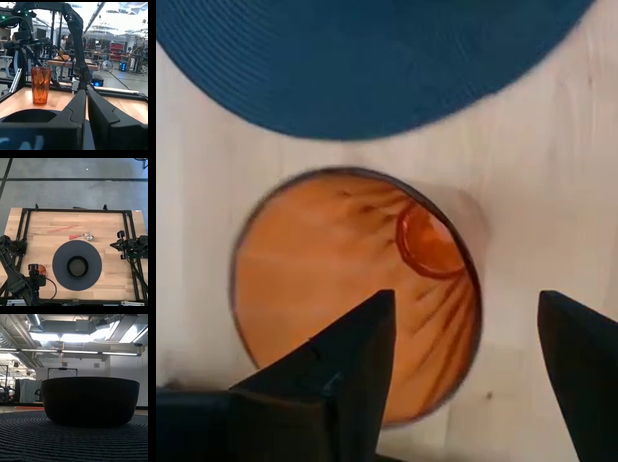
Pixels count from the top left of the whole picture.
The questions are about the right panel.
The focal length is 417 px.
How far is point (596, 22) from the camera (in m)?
0.248
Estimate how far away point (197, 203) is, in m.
0.336
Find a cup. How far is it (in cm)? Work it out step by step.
Position in the image: (350, 289)
Endpoints: (242, 235), (477, 343)
Apparent size = sqrt((477 - 242)^2 + (343 - 235)^2) = 259 px
Physical size ≈ 19.9 cm
Depth = focal length * physical size / apparent size = 417 * 19.9 / 259 = 32.0 cm
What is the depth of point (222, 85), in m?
0.311
